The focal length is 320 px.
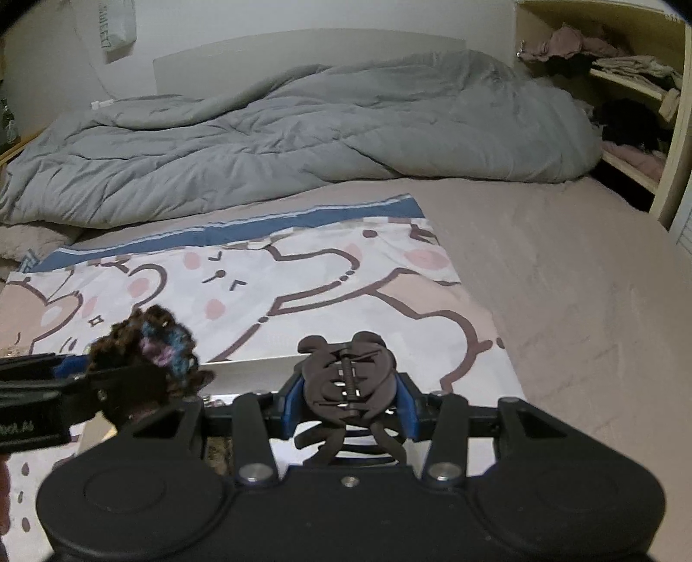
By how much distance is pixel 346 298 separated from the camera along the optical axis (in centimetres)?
41.4

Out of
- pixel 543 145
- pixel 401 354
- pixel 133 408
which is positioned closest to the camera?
pixel 133 408

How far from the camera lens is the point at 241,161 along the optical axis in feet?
2.122

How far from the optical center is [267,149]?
2.153ft

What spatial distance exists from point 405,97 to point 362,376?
0.922 metres

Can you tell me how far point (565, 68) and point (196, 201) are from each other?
120.5 centimetres

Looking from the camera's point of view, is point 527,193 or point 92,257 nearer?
point 92,257

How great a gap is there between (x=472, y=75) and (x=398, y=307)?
2.979ft

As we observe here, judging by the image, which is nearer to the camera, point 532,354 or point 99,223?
point 532,354

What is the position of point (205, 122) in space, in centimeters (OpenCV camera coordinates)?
(-44.4, -53.6, 78.5)

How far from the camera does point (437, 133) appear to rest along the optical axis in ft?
2.269

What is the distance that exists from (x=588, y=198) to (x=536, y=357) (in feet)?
1.960

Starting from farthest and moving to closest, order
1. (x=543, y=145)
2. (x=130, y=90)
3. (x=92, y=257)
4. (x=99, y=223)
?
(x=130, y=90) → (x=543, y=145) → (x=99, y=223) → (x=92, y=257)

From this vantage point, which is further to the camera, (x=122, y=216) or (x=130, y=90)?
(x=130, y=90)

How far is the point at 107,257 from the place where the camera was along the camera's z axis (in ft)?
1.608

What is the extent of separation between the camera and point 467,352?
322mm

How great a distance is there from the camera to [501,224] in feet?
1.850

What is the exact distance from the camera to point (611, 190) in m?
0.689

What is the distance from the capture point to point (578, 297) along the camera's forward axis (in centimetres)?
41.3

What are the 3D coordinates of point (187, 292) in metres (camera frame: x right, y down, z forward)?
(-0.250, -0.012, 0.439)

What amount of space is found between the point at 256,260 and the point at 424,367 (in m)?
0.306

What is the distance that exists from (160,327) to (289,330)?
0.243m

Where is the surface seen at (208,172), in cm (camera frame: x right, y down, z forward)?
(-32.6, -28.9, 63.3)
